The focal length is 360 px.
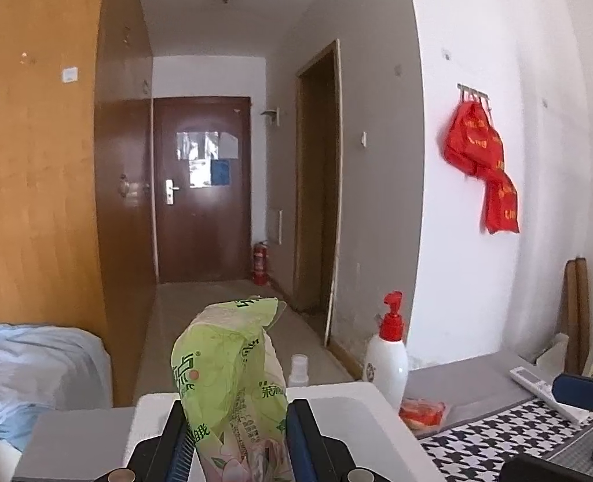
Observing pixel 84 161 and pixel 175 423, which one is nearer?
pixel 175 423

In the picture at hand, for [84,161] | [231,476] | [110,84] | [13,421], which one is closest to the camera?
[231,476]

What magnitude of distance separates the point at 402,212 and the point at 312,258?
1417 millimetres

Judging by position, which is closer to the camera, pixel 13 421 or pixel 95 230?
pixel 13 421

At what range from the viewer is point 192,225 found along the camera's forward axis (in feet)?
12.040

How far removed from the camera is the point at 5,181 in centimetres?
99.4

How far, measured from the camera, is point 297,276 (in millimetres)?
2929

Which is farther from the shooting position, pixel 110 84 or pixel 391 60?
pixel 391 60

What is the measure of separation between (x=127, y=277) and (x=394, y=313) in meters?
1.710

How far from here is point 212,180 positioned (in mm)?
3676

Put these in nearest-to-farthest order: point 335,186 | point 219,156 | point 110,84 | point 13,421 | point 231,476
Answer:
point 231,476 < point 13,421 < point 110,84 < point 335,186 < point 219,156

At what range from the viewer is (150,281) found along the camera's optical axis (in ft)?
9.554

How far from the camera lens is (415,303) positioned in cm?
148.0

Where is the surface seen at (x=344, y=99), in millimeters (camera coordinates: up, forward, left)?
(863, 2042, -308)

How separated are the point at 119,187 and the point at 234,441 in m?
1.781

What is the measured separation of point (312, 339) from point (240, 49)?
298.5cm

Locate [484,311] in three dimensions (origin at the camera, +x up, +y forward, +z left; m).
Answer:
(-0.309, 1.634, -0.980)

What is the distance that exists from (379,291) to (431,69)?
1.097m

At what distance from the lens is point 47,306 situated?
3.644 feet

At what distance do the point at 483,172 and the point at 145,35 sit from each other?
2.662 meters

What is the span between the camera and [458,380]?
1.826 ft

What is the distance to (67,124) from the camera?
105.2 cm

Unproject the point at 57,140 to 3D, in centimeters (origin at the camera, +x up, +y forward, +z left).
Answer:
(41.4, 104.8, 82.7)
